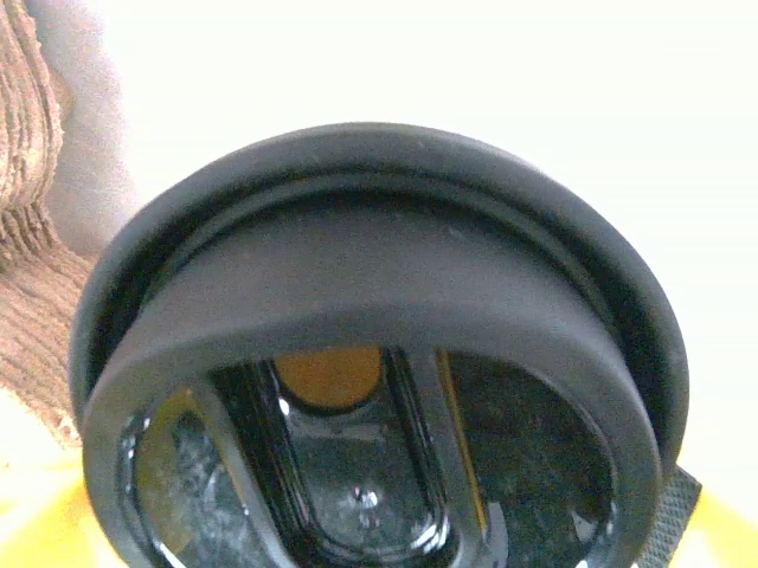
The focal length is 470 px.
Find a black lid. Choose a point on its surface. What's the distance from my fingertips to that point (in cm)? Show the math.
Where the fingertips would meet: at (380, 460), depth ≈ 9.3 cm
Black lid: at (379, 343), depth ≈ 4.9 cm
Forward = object depth − fingertip depth = 4.9 − 9.3 = -4.4 cm
Right of the fingertips ≈ -0.1 cm
Down from the fingertips ≈ -2.9 cm
Straight-line distance = √(forward² + right² + down²) = √((-4.4)² + (-0.1)² + (-2.9)²) = 5.3 cm
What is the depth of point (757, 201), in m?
0.16
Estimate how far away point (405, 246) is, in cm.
5.6
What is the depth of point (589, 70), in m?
0.14
